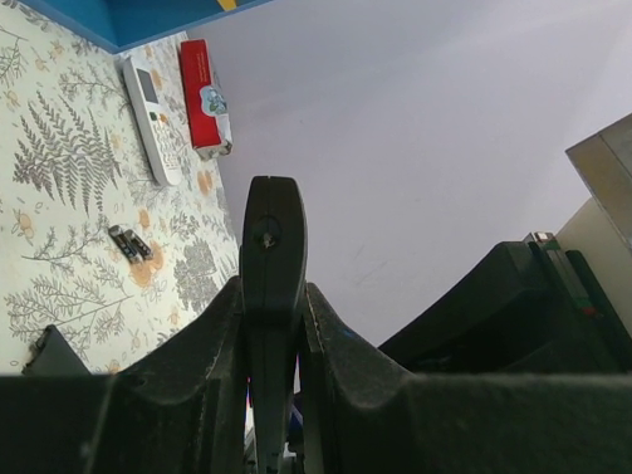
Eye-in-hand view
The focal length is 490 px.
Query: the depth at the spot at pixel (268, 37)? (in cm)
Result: Approximately 87.5 centimeters.
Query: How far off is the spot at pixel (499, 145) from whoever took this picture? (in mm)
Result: Close to 821 millimeters.
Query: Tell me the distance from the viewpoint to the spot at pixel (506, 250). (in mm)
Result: It's 176 millimeters away.
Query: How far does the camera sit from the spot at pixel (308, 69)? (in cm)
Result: About 86.5 centimeters from the camera.
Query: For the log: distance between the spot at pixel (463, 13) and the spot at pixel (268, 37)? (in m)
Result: About 0.334 meters apart.
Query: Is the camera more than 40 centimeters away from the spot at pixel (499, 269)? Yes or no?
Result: No.
